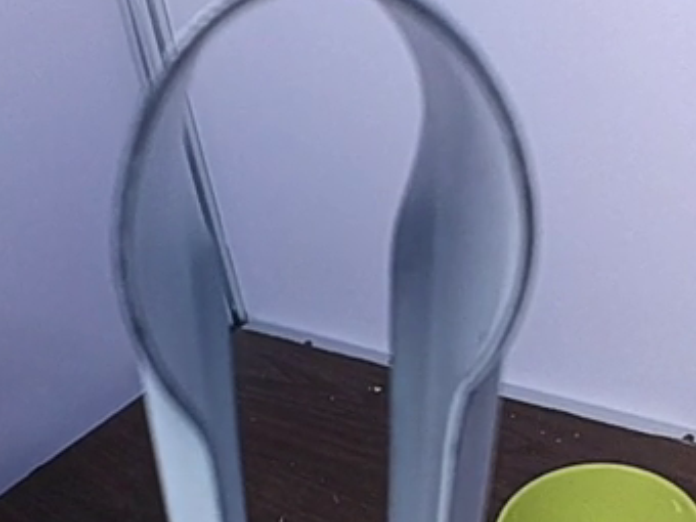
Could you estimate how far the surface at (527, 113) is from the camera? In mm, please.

455 millimeters

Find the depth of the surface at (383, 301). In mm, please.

609 millimeters

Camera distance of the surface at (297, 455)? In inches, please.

19.8 inches

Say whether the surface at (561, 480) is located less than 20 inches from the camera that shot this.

yes

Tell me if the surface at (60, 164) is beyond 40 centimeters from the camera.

yes

